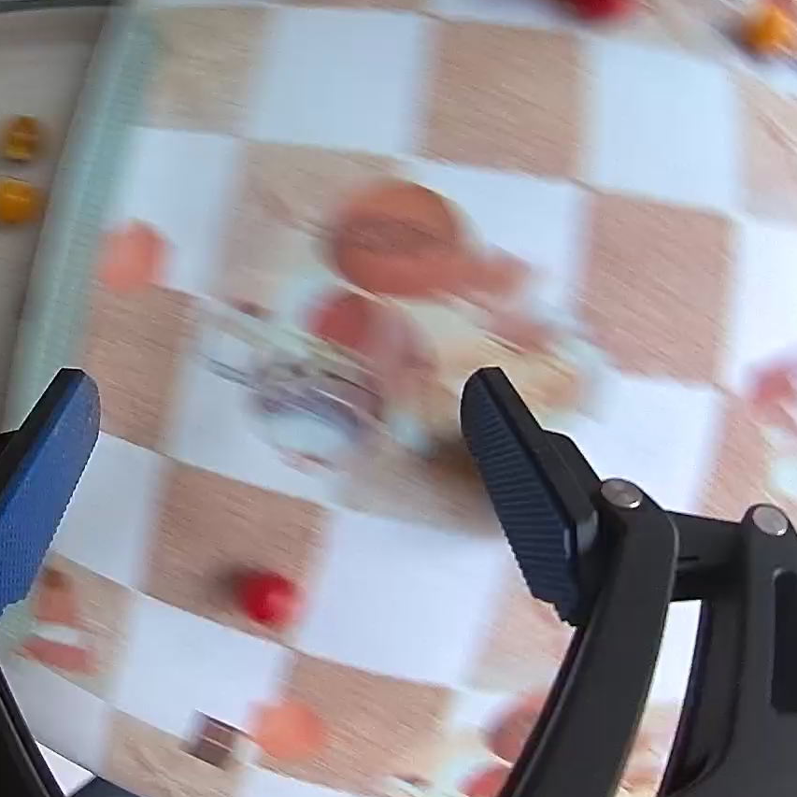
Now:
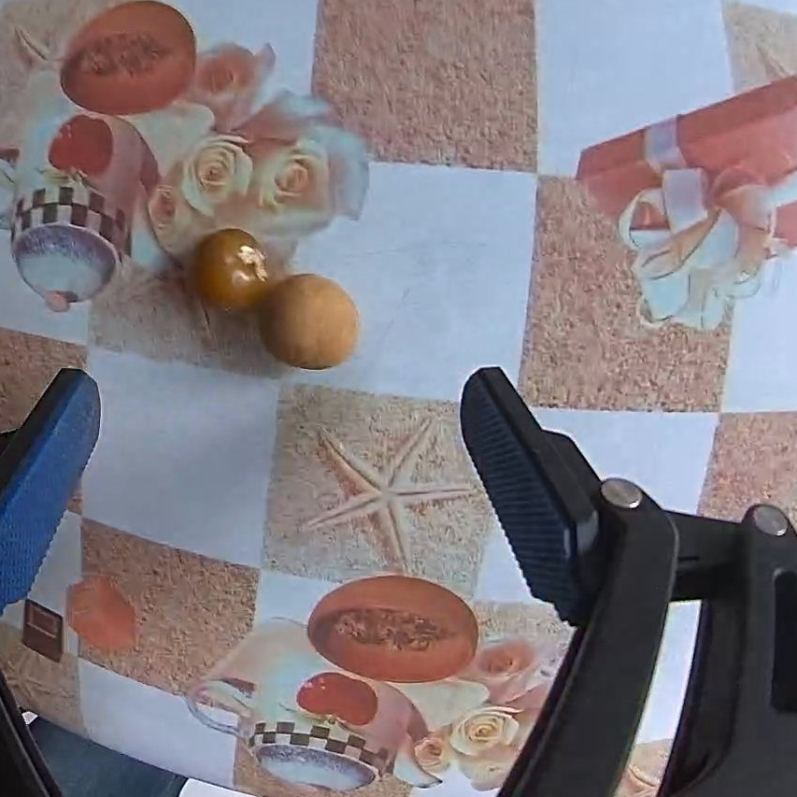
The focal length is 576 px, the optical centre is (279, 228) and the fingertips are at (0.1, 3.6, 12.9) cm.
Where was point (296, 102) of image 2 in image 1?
[555, 314]
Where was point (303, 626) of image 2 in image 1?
[480, 729]
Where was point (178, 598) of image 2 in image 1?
[371, 713]
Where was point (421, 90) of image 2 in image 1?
[651, 315]
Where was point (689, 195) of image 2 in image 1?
out of view
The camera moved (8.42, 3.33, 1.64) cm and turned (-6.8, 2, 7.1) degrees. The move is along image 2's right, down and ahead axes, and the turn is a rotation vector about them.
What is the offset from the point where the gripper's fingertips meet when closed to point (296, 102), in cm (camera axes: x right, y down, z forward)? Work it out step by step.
Match in image 1: (555, 314)
Lens distortion: too large to triangulate
Depth: about 16.6 cm
Right of the camera = (x - centre x) * depth / focal length = (296 - 279) * 16.6 / 576 = 0.5 cm
Down from the camera = (y - centre y) * depth / focal length = (102 - 228) * 16.6 / 576 = -3.6 cm
Offset = (right, down, depth) - fingertips = (0.5, -3.6, 16.6) - (0.1, 3.6, 12.9) = (0.4, -7.2, 3.7) cm
Would closing now pinch that exact spot? no
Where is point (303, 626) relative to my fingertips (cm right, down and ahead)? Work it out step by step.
Match in image 1: (480, 729)
Lens distortion: too large to triangulate
Depth: about 14.9 cm
Right of the camera: about 0.8 cm
Down from the camera: about 12.5 cm
Offset = (right, down, depth) - fingertips = (0.8, 12.5, 14.9) - (0.1, 3.6, 12.9) = (0.7, 8.9, 2.0) cm
Would closing now pinch that exact spot? no
